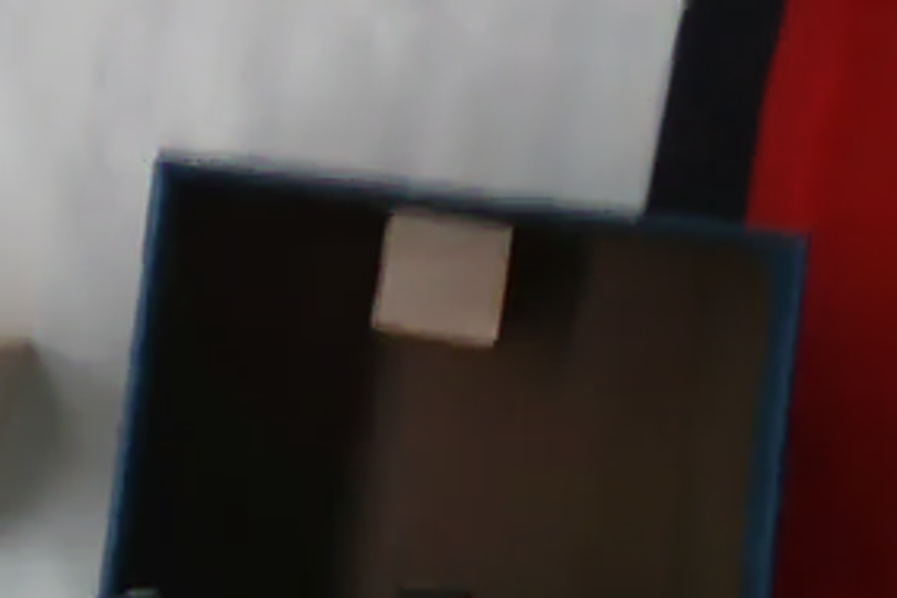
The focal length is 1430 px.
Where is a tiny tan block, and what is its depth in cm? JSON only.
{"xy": [443, 275], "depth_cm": 35.4}
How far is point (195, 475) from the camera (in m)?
0.376
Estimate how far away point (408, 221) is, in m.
0.354
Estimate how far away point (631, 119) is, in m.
0.390
